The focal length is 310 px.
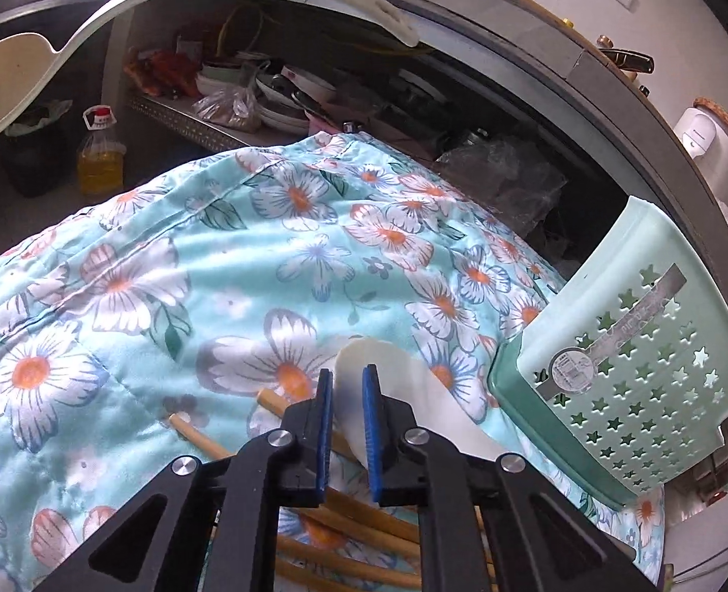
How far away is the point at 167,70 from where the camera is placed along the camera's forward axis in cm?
54.5

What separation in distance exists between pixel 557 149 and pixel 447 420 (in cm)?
73.6

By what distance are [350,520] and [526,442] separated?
0.12 meters

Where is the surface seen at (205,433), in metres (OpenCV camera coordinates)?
(-0.057, 0.050, 0.095)

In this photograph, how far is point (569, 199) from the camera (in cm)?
60.5

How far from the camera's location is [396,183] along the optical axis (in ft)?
0.99

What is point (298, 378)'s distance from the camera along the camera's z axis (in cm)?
12.6

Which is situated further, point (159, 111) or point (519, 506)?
point (159, 111)

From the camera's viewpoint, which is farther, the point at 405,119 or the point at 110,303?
the point at 405,119

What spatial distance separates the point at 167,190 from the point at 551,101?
427 millimetres

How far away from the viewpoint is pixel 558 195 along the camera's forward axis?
0.48 meters

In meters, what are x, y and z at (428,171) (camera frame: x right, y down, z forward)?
(0.095, -0.179, 0.422)

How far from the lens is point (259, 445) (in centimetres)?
7.0

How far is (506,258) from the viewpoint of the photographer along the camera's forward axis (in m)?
0.26

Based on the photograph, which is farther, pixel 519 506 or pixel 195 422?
pixel 195 422

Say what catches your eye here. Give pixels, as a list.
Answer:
- white spoon [383, 365]
- mint-green basket [628, 348]

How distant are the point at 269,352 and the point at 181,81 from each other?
0.87 m

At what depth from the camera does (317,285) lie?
0.16 m
